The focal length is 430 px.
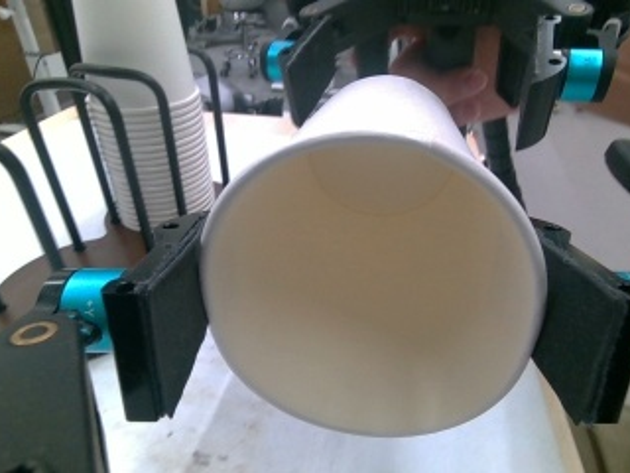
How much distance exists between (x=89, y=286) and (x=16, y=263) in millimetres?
280

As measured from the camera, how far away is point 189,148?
29.2 centimetres

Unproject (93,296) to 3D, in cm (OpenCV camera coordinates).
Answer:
(-4.2, 1.1, 8.1)

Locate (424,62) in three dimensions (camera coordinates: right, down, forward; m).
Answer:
(0.051, -0.081, 0.198)

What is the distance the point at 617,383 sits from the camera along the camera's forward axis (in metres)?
0.068

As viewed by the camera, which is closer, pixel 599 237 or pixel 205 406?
pixel 205 406

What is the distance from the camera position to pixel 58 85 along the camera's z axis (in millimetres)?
235

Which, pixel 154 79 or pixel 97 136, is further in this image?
pixel 97 136

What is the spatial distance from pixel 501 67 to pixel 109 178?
262 millimetres

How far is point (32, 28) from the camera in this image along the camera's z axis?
1.759 m

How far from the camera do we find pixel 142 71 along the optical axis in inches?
9.54

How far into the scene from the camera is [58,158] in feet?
1.496

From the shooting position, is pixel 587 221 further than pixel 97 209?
Yes

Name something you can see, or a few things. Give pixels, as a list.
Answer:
- cup [371,286]

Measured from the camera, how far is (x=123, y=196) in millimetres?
301

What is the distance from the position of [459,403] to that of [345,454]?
125mm

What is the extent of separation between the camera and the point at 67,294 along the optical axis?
8.1cm

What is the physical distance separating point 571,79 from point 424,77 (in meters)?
0.089
